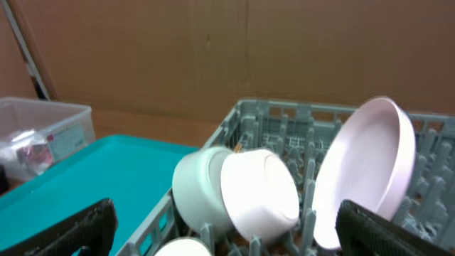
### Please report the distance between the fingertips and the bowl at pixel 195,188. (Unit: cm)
Approximately 17cm.

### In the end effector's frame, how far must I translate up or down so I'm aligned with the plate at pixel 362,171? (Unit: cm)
10cm down.

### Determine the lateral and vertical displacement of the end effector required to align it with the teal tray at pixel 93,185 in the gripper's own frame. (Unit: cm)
25cm left, 21cm down.

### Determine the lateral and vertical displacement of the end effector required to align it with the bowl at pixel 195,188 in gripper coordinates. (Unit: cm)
3cm left, 10cm down.

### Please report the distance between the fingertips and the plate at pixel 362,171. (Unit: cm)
Approximately 27cm.

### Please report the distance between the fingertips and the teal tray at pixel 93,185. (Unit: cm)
Approximately 43cm.

